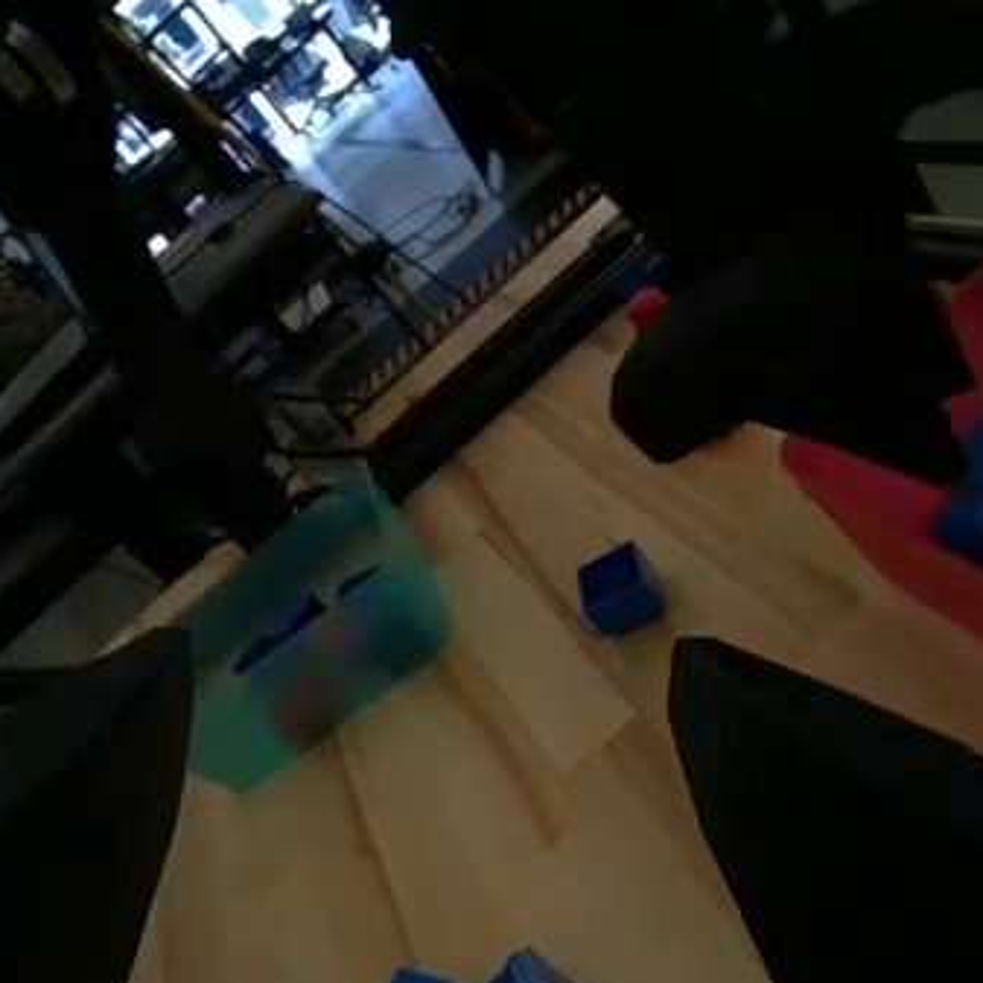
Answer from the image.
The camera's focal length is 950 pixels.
How big is the gap between the gripper tips and the blue cube at <619, 587>? (in m) Round it. Number only.
0.34
